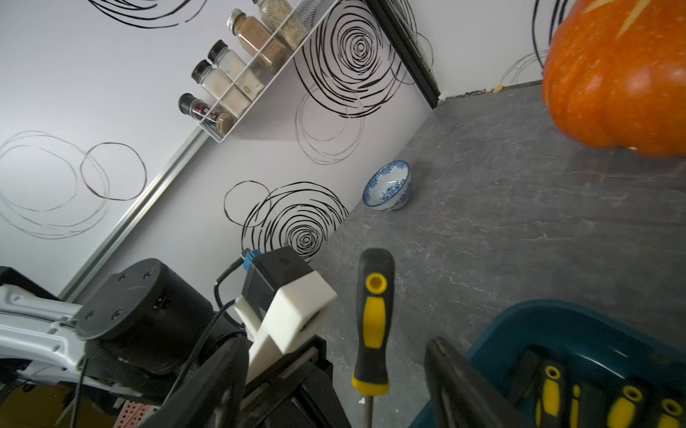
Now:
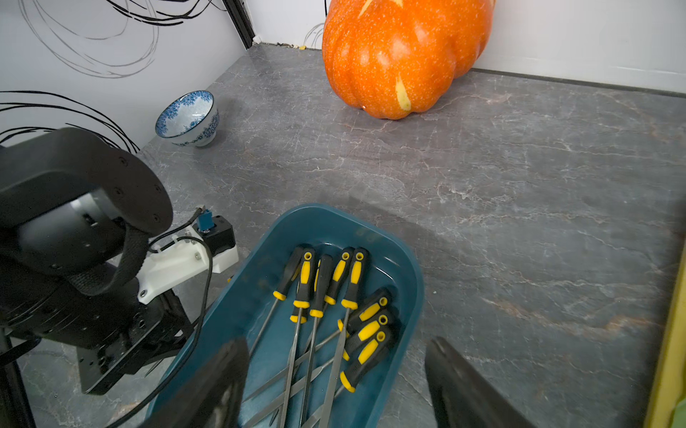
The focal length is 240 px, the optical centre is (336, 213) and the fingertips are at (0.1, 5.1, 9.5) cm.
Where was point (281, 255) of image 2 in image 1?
[504, 356]
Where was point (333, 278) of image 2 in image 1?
[608, 423]
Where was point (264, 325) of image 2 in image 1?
out of view
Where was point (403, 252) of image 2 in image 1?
out of view
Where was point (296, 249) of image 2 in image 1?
[527, 353]
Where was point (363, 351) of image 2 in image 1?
out of view
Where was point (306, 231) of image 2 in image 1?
[543, 332]
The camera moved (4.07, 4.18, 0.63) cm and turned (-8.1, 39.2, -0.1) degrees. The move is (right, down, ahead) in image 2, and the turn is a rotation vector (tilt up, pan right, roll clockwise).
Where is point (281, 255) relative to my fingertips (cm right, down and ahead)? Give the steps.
Same point in image 1: (504, 356)
Lens distortion: small, but non-square pixels can throw off triangulation
Depth ≈ 28.1 cm
Right of the camera ≈ -6.5 cm
Down from the camera ≈ 4.6 cm
Offset = (right, down, depth) - fingertips = (-6.5, 4.6, 28.1) - (0.1, 5.1, 9.5) = (-6.6, -0.5, 18.6) cm
If I closed now, would that point be between the fingertips? no
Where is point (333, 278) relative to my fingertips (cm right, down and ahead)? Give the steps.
Same point in image 1: (608, 423)
Lens distortion: small, but non-square pixels can throw off triangulation
Depth ≈ 26.8 cm
Right of the camera ≈ -0.3 cm
Down from the camera ≈ 6.8 cm
Offset = (right, down, depth) - fingertips = (-0.3, 6.8, 26.8) - (0.1, 5.1, 9.5) = (-0.4, 1.7, 17.3) cm
If I closed now, would that point be between the fingertips? no
